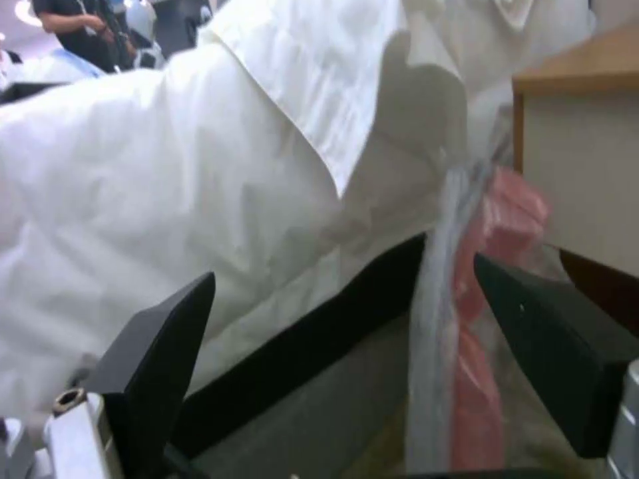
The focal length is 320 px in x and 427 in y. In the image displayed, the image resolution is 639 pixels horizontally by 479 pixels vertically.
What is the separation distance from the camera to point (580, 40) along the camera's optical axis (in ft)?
1.800

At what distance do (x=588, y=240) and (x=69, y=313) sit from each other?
1.780 ft

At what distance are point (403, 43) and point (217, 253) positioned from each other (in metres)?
0.211

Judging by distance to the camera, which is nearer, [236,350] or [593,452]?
[593,452]

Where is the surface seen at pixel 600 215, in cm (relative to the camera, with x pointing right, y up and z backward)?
(31.3, 2.3, -36.1)

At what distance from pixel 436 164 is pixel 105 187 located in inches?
13.30

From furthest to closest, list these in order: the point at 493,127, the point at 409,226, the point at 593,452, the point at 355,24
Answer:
the point at 493,127 → the point at 409,226 → the point at 355,24 → the point at 593,452

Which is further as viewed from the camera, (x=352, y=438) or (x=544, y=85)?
(x=352, y=438)

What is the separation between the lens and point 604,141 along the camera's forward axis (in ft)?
1.095

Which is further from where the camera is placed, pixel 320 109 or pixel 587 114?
pixel 587 114

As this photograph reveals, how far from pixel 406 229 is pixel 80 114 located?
353mm

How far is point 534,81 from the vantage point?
1.206 ft

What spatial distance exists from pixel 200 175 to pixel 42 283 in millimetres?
143

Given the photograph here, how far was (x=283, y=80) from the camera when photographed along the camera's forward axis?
29.0 cm

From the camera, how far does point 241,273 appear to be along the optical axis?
0.327 meters

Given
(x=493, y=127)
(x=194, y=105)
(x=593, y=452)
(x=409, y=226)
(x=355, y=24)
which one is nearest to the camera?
(x=593, y=452)

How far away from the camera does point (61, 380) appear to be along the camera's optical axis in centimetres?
27.1

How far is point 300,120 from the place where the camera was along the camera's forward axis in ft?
0.968

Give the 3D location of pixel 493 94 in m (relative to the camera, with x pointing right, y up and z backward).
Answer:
(0.267, 0.172, -0.499)

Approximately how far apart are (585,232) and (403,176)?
0.730 ft

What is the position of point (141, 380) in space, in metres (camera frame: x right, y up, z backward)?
(-0.043, -0.025, -0.077)

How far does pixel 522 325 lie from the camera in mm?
95

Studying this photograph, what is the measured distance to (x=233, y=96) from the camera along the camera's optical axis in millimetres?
315
